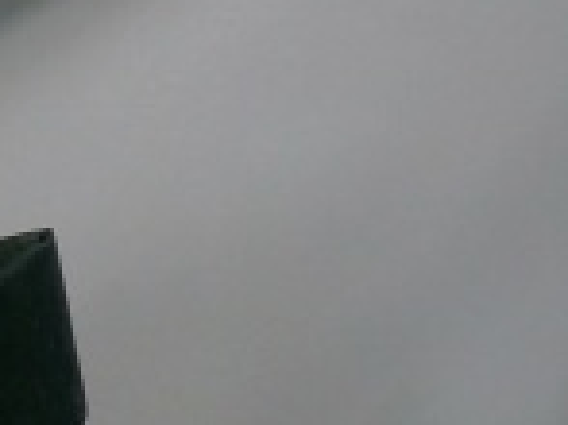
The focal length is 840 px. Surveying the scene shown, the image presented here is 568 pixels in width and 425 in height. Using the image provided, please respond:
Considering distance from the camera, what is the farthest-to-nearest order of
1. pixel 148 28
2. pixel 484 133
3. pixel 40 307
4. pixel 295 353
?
1. pixel 148 28
2. pixel 484 133
3. pixel 295 353
4. pixel 40 307

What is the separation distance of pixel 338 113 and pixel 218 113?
0.027 metres

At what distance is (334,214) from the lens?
0.177m

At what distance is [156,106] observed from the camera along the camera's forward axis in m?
0.204

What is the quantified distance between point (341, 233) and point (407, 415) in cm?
4.3

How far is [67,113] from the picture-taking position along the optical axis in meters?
0.205

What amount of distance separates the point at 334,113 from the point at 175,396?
0.249 ft

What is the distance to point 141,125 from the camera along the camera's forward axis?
0.657 feet

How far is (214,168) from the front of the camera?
7.46 inches

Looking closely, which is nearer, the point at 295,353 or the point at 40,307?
the point at 40,307

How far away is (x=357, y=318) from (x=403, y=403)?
0.066ft

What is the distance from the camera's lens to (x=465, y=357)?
0.152 metres

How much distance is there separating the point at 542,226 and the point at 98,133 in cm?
10.2

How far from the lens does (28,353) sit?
91 millimetres

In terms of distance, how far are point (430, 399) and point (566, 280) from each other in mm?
38

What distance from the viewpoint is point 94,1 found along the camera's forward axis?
0.759 feet

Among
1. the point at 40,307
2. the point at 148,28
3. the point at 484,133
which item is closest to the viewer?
the point at 40,307

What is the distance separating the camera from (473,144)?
0.185 m

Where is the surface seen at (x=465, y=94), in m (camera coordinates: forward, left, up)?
(0.195, -0.043, 0.028)

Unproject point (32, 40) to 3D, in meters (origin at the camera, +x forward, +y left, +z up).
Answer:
(0.224, 0.060, 0.042)

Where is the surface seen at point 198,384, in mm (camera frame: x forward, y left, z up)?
(156, 15, -32)

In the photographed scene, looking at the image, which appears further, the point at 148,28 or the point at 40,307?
the point at 148,28

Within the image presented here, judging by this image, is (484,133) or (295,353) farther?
(484,133)
